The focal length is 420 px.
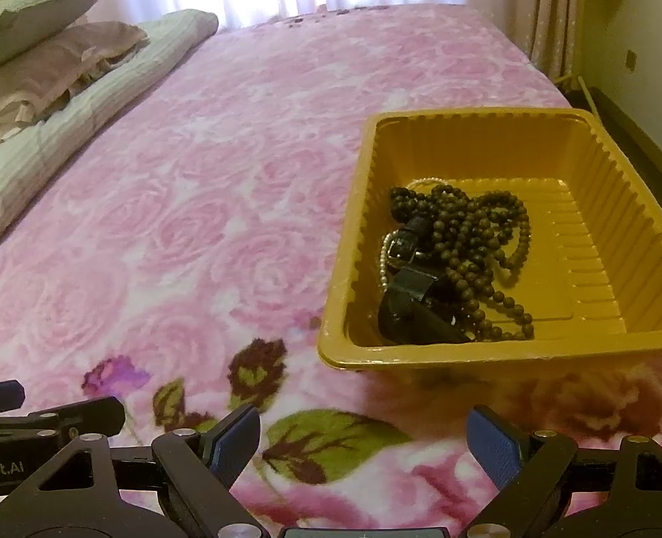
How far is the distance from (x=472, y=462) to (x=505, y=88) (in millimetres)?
533

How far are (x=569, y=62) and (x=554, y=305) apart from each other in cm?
190.8

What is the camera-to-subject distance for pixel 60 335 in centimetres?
32.1

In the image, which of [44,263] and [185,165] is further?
[185,165]

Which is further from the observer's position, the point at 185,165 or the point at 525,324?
the point at 185,165

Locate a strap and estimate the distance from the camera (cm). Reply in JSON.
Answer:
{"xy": [410, 310], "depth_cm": 21.9}

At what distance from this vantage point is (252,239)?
1.202 ft

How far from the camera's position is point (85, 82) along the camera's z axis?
0.743 m

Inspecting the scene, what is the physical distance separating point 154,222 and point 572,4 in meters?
1.924

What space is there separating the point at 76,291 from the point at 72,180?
31.8cm

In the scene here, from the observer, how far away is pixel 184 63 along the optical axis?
1031 millimetres

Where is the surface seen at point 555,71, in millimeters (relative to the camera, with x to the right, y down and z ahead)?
(1021, -962, 1637)

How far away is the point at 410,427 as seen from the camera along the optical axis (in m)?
0.214

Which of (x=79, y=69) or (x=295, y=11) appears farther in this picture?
(x=295, y=11)

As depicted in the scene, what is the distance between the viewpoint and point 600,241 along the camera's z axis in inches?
10.65

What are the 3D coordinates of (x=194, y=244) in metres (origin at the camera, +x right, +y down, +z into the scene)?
(-0.126, -0.024, 0.379)

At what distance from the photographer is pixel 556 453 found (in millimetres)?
73

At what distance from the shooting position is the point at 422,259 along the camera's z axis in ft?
0.863
